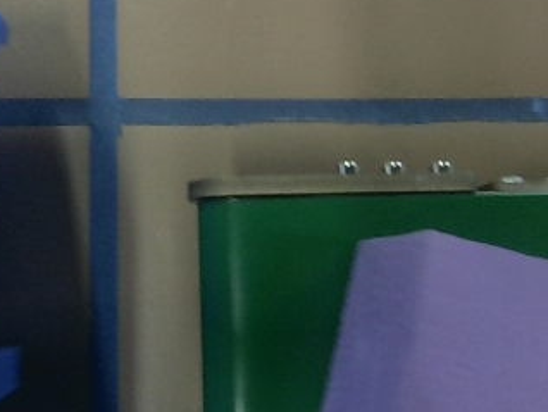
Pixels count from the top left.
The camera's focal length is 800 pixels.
- Say the depth of point <290, 395>. Report lengths in centimeters.
- 21.7 centimeters
- Find which of point <259, 352> and point <261, 145> lies farther from the camera.
- point <261, 145>
- What is the distance between the camera and point <78, 95> (centimeters)?
- 28.6 centimeters
- Work out whether point <338, 161> or point <376, 330> is the more distant one.
- point <338, 161>
- Tell me the distance from the viewpoint to point <293, 18>. Report lengths in centimeters.
- 29.7 centimeters
- Determine the distance from point <78, 95> to point <338, 161>. Report lengths in centimeters.
- 9.7 centimeters
- how far is it point <293, 18> to point <261, 145>
Report lengths in centimeters.
- 5.1 centimeters
